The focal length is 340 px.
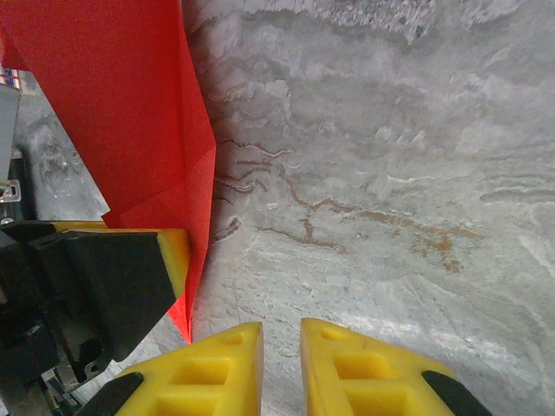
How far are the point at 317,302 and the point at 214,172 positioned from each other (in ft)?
0.270

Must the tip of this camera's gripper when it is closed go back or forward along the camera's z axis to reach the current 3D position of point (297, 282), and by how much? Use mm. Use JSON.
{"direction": "forward", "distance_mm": 52}

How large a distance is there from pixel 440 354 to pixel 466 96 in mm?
80

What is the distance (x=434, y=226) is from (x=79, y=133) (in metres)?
0.161

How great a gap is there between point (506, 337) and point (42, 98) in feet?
1.428

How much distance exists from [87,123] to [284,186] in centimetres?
10.2

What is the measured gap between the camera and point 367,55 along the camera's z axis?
0.365 feet

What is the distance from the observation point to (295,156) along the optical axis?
0.137m

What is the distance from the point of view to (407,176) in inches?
4.24

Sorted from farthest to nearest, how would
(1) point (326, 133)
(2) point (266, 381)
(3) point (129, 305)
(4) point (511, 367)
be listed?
(2) point (266, 381)
(3) point (129, 305)
(1) point (326, 133)
(4) point (511, 367)

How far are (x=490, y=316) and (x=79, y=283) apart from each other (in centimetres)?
14.9

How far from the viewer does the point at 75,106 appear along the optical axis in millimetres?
158

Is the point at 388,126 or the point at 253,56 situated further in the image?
the point at 253,56

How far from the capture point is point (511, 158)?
89 millimetres

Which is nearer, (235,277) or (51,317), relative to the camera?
(51,317)

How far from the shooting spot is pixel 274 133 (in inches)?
5.64

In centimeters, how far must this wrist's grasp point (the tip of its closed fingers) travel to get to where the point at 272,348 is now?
7.6

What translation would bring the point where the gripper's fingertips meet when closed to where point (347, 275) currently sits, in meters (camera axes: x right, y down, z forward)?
(0.025, -0.010, 0.035)

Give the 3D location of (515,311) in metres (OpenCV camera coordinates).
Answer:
(0.065, 0.029, 0.092)

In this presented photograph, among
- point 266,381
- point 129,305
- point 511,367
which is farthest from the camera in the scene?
point 266,381

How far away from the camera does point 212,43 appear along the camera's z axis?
162 millimetres

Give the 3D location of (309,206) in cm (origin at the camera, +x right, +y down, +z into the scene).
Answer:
(1.2, -0.1, 13.6)

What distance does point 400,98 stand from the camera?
10.6 cm

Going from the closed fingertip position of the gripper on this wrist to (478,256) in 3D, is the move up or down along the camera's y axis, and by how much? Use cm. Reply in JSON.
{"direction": "up", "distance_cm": 2.1}

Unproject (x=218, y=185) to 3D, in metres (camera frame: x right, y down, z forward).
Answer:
(-0.031, -0.012, 0.174)

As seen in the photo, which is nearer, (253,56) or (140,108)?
(253,56)

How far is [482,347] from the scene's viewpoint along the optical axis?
0.326ft
